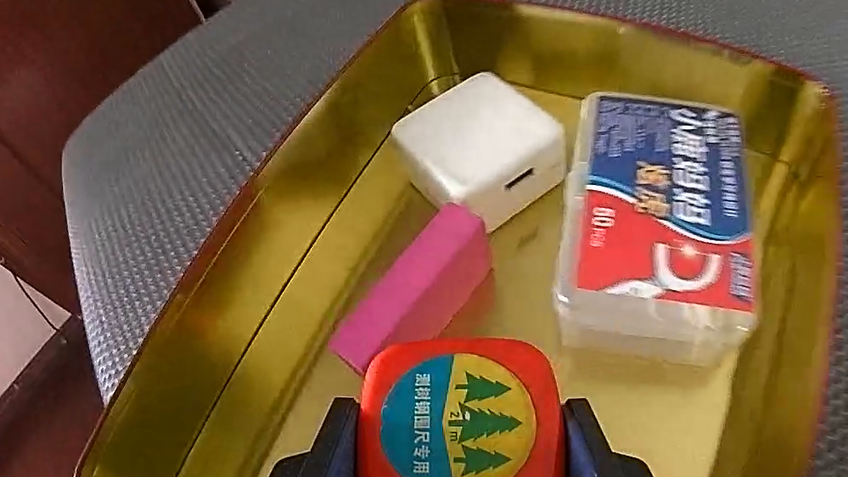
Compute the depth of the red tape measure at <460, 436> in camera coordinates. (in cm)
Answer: Around 10.2 centimeters.
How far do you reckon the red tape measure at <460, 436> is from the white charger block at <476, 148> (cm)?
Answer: Around 10.7 centimeters.
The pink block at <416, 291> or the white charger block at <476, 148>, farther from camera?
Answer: The white charger block.
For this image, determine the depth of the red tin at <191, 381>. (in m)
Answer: Around 0.156 meters.
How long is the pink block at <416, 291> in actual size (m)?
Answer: Around 0.059 meters.
